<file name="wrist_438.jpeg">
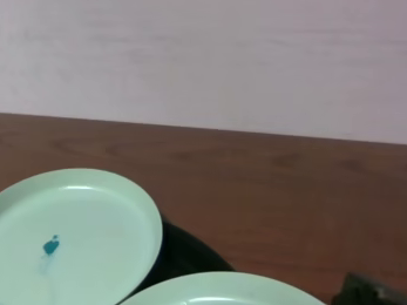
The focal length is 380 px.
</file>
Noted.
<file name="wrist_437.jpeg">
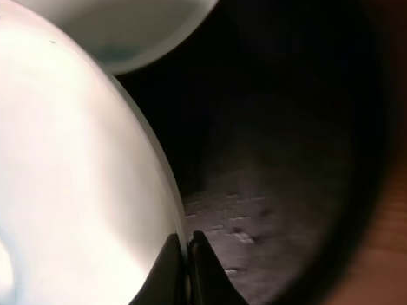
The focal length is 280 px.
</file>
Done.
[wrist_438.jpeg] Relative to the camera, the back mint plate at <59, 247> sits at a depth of 33.2 centimetres.
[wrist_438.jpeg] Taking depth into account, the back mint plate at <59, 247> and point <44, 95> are 38.9 centimetres apart.
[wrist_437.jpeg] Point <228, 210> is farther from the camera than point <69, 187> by 9.6 centimetres.
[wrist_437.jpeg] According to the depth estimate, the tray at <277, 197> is 19.5 centimetres from the camera.
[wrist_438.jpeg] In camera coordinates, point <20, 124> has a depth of 62.0 centimetres.
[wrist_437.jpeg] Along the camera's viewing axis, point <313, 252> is 19.5 centimetres out.
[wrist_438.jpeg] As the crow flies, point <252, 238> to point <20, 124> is 45.0 centimetres.
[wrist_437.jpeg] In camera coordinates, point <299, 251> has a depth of 19.5 centimetres.
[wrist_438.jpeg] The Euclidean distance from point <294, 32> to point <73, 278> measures 44.1 centimetres.
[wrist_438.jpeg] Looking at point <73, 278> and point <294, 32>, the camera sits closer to point <73, 278>.
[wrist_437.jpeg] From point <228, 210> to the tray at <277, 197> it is 3.4 centimetres.
